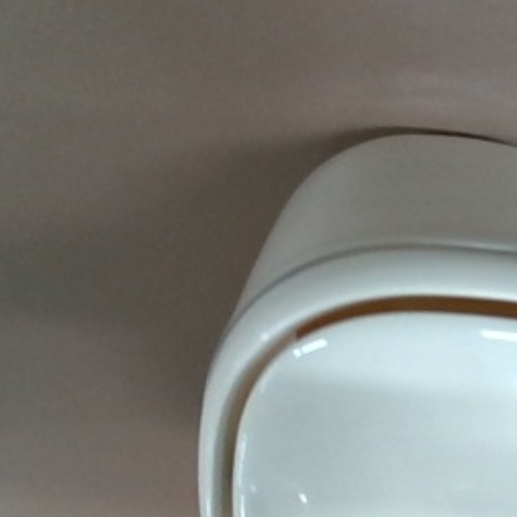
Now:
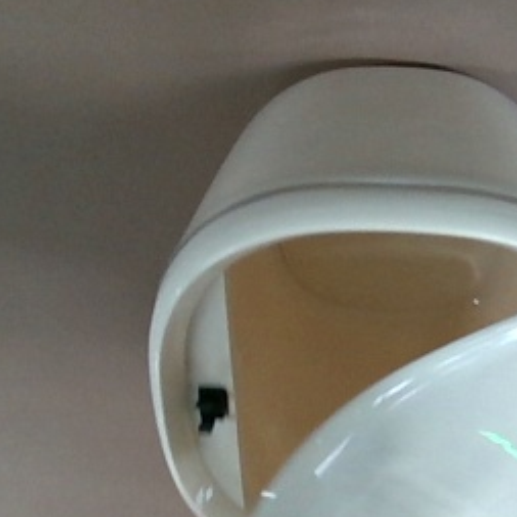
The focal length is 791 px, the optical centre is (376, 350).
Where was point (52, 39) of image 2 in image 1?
[92, 106]
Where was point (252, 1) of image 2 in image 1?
[299, 71]
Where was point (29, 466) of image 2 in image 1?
out of view
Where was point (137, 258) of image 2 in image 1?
[164, 330]
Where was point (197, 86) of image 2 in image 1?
[237, 155]
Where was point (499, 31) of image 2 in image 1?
out of view
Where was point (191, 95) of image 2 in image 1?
[230, 163]
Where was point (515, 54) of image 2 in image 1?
out of view
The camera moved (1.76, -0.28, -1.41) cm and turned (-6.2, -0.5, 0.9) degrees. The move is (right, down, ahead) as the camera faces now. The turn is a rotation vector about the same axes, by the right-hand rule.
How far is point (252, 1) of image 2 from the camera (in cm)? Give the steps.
Same point in image 1: (299, 71)
Lens distortion: small
Corrected for the turn = (299, 71) rotated by (6.2, 0.5, -0.9) degrees = (297, -28)
Parallax in x = 297 − 252 = 45 px
Pixels from centre = 297 − 376 = -79 px
Depth = (focal length × move right − pixels from centre × move ahead) ÷ parallax = (791 × 1.76 − (-79) × (-1.41)) ÷ 45 = (1392.16 − 111.39) ÷ 45 = 1280.77 ÷ 45 = 28.5 cm
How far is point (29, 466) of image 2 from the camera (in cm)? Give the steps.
Same point in image 1: out of view, so can't triangulate
Estimated depth ≈ 41.9 cm
